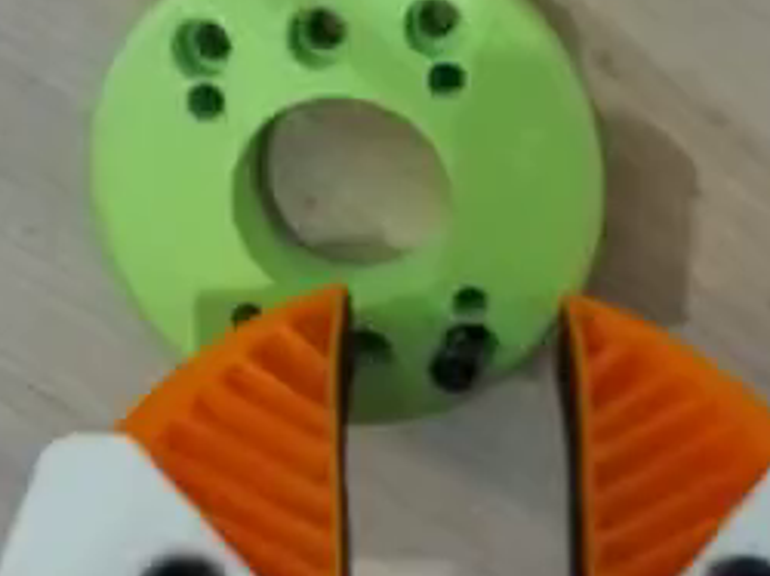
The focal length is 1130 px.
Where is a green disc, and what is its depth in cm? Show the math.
Pixel: (337, 13)
Opposite edges: (109, 71), (590, 255)
Apparent size = sqrt((590 - 109)^2 + (255 - 71)^2) = 515 px
True size ≈ 8.9 cm
Depth = focal length * true size / apparent size = 1130 * 8.9 / 515 = 19.5 cm
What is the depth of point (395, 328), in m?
0.202
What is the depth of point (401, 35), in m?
0.190
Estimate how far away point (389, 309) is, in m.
0.202
